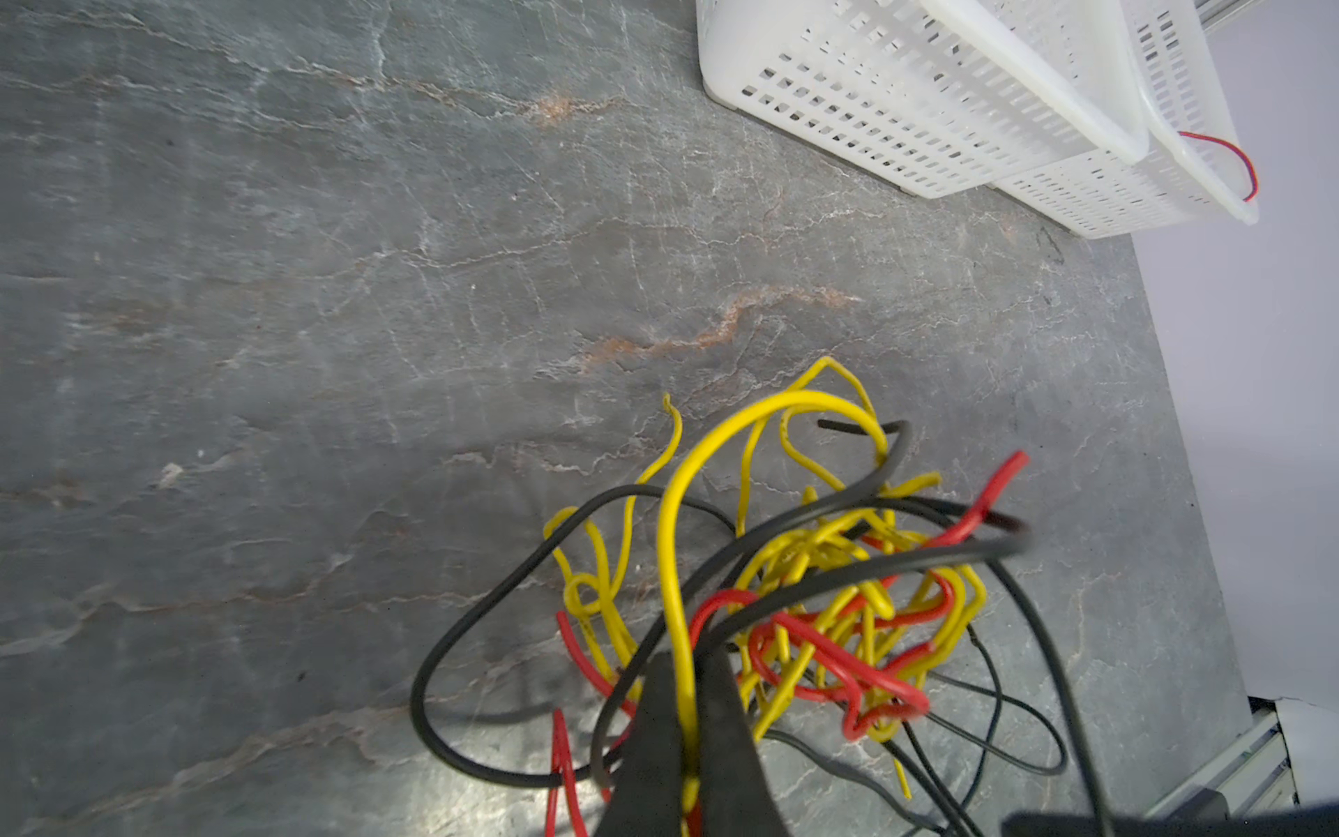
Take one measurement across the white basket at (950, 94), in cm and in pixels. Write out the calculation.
Real size: about 23.6 cm
Edges: (715, 98), (1139, 98)
Apparent size = 1139 - 715 = 424 px
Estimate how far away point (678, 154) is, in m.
0.228
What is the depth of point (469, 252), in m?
0.169
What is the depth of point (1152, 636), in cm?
37.5
